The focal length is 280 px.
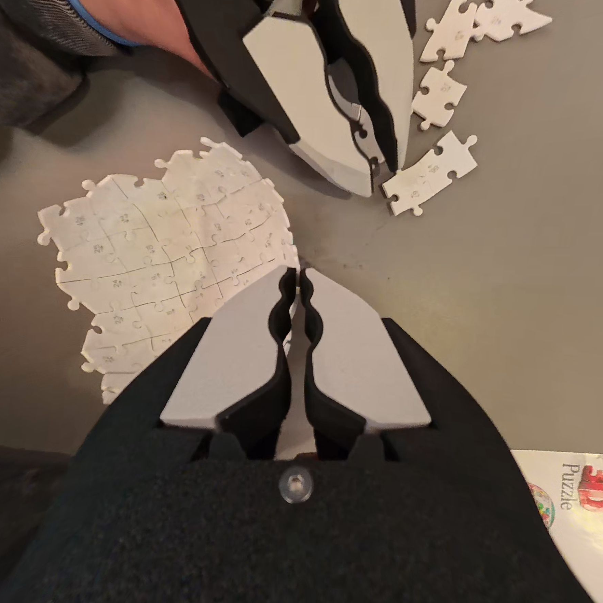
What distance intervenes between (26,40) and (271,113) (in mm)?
189

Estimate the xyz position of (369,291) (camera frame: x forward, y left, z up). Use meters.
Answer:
(0.198, -0.049, 0.008)

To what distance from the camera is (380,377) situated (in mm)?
75

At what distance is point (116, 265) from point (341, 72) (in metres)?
0.174

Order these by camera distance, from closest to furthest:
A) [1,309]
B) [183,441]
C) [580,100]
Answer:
[183,441], [580,100], [1,309]

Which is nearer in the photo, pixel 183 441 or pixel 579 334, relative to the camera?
pixel 183 441

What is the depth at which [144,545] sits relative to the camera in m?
0.043

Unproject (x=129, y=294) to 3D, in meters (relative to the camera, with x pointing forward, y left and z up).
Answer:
(0.166, 0.104, 0.005)

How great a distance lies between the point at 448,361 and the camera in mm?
196

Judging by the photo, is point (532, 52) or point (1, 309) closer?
point (532, 52)

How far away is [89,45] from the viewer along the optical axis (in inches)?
6.56

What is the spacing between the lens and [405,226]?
0.190 metres

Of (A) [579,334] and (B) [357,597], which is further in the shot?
(A) [579,334]

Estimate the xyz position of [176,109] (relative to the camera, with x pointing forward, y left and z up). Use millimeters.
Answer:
(200, 93, 143)

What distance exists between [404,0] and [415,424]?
164 mm

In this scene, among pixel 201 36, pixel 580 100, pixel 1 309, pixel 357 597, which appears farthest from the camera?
pixel 1 309

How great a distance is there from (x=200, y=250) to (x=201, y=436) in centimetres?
14.3

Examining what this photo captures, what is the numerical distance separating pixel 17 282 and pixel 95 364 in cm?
17.2

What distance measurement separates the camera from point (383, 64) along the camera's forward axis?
0.400 feet

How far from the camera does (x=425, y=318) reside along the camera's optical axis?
195 mm

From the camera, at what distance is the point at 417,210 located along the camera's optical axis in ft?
0.602

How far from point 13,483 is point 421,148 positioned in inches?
16.48

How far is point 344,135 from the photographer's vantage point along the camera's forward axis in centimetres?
12.9
